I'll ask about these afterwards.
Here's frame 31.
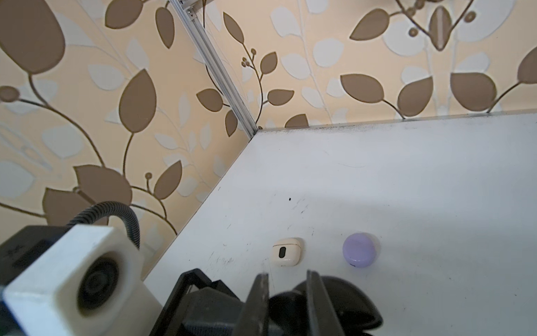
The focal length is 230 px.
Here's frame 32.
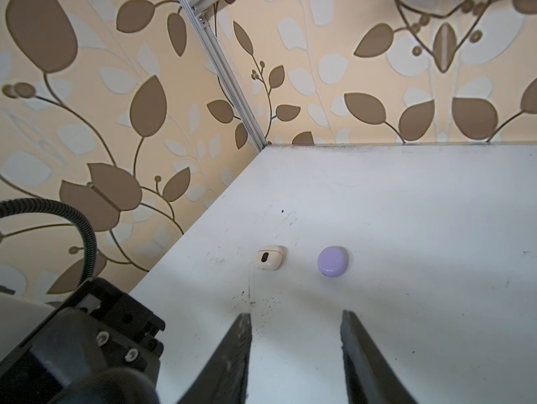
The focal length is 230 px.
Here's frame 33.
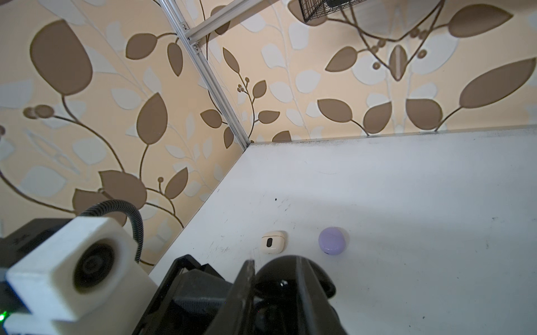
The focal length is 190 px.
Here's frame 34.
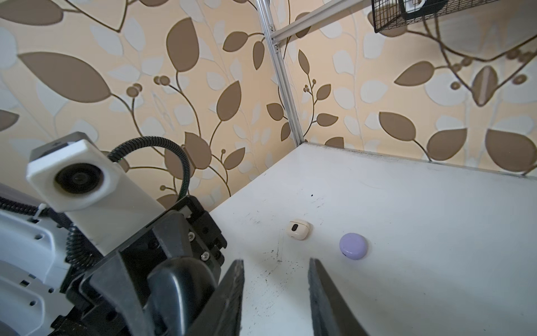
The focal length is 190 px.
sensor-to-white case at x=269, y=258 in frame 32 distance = 17 inches
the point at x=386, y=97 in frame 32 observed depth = 19 inches
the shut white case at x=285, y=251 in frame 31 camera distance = 16 inches
